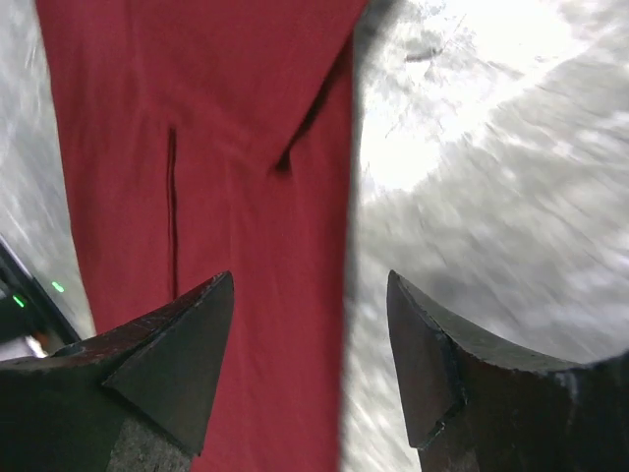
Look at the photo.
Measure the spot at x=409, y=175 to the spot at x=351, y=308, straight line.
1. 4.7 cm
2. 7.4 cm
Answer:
2. 7.4 cm
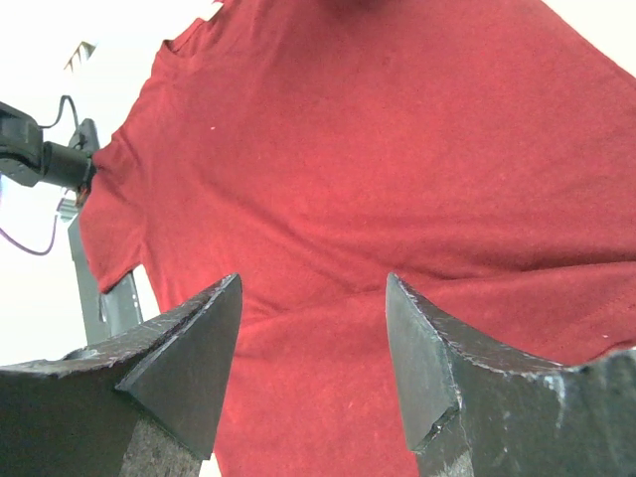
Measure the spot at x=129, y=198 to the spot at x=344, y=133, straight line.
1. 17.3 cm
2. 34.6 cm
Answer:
2. 34.6 cm
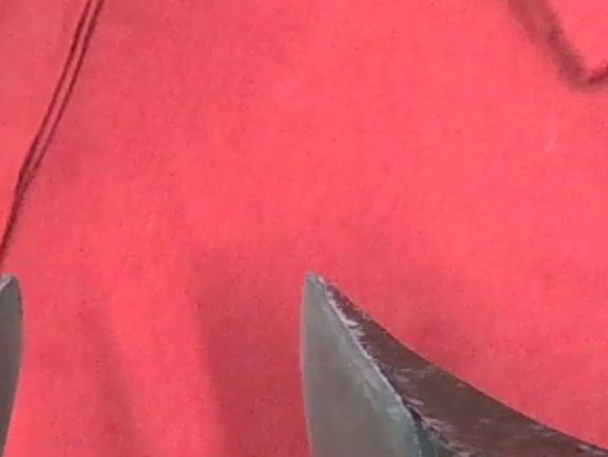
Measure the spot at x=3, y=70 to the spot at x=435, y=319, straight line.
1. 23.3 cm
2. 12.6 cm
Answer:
2. 12.6 cm
